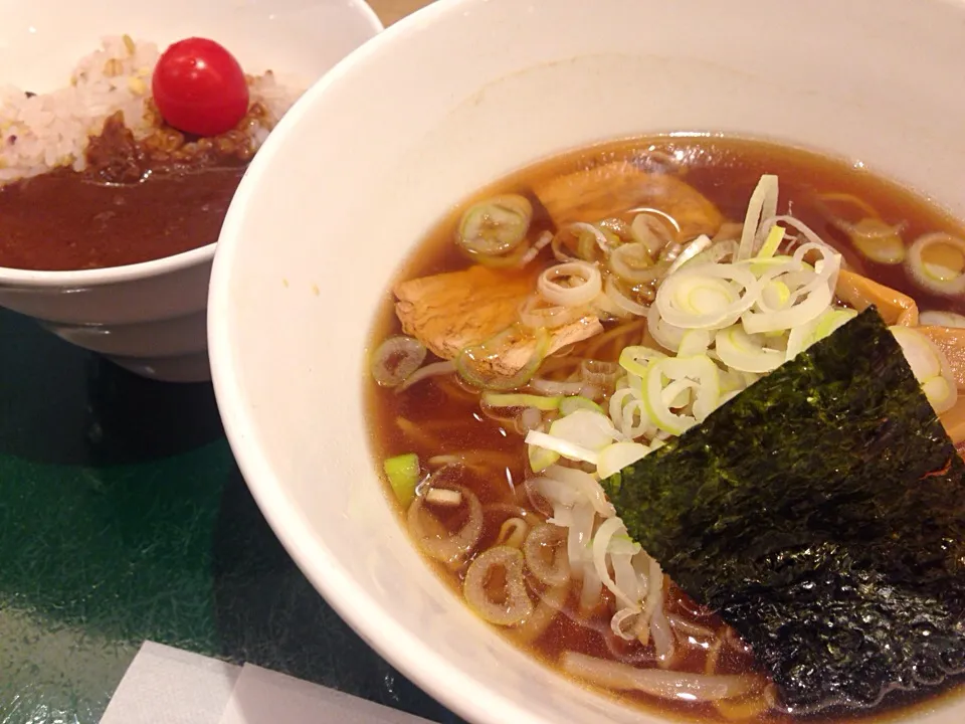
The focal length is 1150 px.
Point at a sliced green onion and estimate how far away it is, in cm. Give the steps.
Location: (707, 296)
Endpoints: (655, 305), (759, 287)
Span in the image = √((759 - 655)² + (305 - 287)²) = 106 px
Actual span ≈ 2.2 cm
Distance from the camera = focal length · actual span / span in the image = 1150 · 2.2 / 106 = 23.9 cm
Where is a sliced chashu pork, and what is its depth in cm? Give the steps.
Location: (477, 314)
Endpoints: (397, 302), (602, 330)
Span in the image = √((602 - 397)² + (330 - 302)²) = 207 px
Actual span ≈ 4.9 cm
Distance from the camera = focal length · actual span / span in the image = 1150 · 4.9 / 207 = 27.2 cm
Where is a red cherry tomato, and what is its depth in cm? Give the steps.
Location: (200, 87)
Endpoints: (166, 50), (234, 126)
Span in the image = √((234 - 166)² + (126 - 50)²) = 102 px
Actual span ≈ 2.8 cm
Distance from the camera = focal length · actual span / span in the image = 1150 · 2.8 / 102 = 31.6 cm
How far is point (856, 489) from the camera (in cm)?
21.8
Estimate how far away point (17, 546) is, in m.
0.275
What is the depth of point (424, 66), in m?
0.256
